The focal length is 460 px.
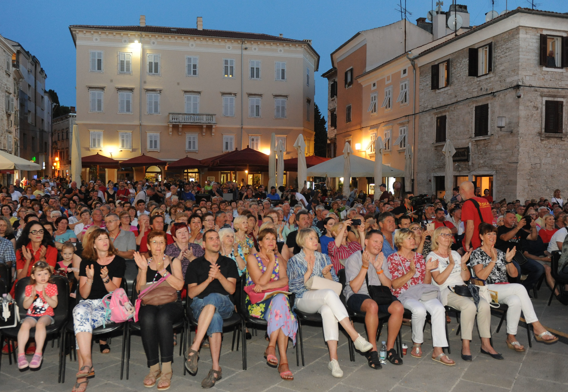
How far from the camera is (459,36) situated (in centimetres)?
1911

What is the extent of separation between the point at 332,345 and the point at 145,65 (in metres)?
32.8

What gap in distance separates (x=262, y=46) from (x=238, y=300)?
107 ft

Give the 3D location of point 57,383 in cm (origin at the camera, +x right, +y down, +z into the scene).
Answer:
(-207, 171, 423)

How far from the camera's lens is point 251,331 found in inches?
230

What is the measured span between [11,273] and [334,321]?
13.4 ft

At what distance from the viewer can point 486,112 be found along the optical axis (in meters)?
18.3

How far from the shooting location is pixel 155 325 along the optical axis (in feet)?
14.4

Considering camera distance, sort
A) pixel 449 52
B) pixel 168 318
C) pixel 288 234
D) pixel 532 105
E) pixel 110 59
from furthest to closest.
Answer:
pixel 110 59 > pixel 449 52 > pixel 532 105 > pixel 288 234 > pixel 168 318

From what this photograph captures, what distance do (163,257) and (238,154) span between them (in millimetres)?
14906

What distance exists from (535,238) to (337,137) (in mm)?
25089

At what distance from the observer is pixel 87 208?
833 cm

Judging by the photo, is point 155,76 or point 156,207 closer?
point 156,207

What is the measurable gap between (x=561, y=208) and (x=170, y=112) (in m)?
28.1

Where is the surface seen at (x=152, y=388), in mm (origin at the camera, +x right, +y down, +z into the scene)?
(-1176, 1720, 4129)

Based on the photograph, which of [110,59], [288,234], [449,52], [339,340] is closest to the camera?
[339,340]

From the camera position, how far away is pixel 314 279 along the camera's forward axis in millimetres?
4941

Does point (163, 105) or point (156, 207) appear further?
point (163, 105)

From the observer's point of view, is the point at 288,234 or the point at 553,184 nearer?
the point at 288,234

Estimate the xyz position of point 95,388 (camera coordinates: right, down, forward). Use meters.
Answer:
(-1.68, 1.71, 4.11)

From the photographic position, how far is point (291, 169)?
19.9m

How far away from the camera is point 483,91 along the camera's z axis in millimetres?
18516

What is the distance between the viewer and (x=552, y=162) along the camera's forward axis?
55.7 feet
